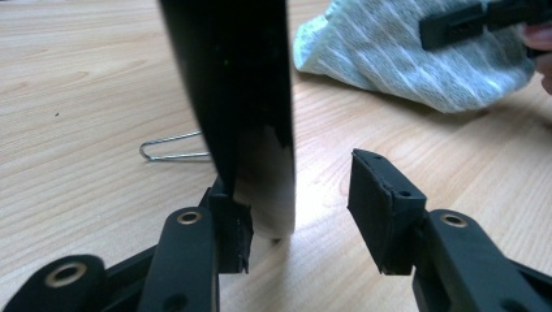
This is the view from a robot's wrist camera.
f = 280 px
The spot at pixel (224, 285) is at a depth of 12 centimetres.
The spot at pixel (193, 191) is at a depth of 16 centimetres.
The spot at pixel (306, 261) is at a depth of 13 centimetres.
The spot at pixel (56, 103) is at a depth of 20 centimetres.
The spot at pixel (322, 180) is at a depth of 17 centimetres.
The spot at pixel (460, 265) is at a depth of 5 centimetres.
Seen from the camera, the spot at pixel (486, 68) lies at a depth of 22 centimetres.
